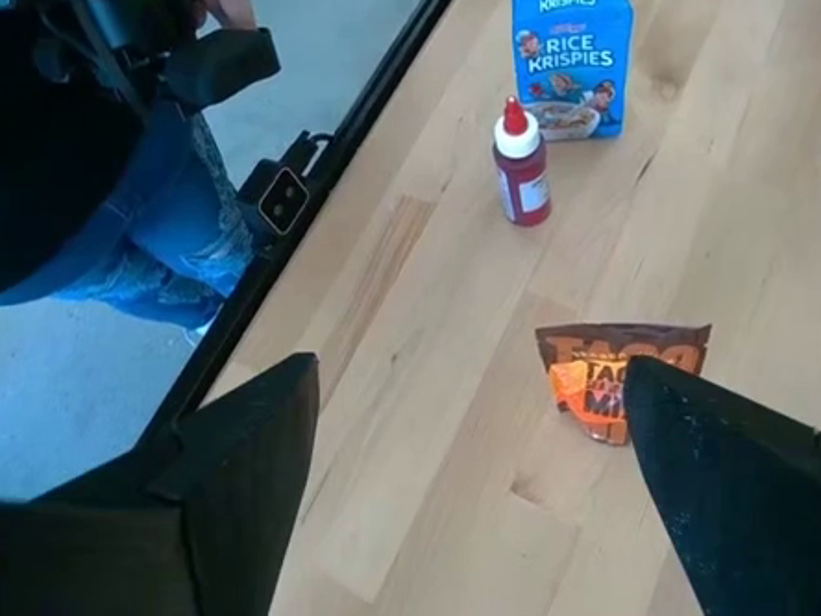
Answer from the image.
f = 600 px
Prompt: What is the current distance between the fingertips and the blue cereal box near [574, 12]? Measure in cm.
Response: 33.3

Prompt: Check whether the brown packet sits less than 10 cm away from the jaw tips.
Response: No.

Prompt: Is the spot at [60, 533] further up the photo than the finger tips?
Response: No.

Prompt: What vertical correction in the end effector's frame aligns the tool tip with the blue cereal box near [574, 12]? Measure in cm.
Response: 8.0 up

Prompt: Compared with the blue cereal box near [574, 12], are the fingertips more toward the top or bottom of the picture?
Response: Bottom.

